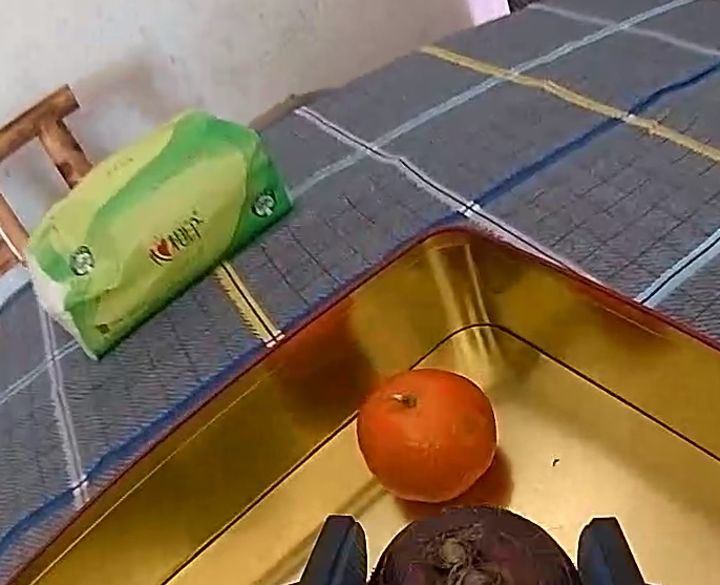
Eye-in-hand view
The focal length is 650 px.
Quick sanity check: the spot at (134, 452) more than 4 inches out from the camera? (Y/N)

Y

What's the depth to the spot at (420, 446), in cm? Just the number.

17.6

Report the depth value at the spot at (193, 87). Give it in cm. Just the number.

93.9

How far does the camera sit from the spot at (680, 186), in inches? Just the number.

10.5

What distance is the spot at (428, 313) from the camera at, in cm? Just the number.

22.7

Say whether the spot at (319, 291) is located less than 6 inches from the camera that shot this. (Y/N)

N

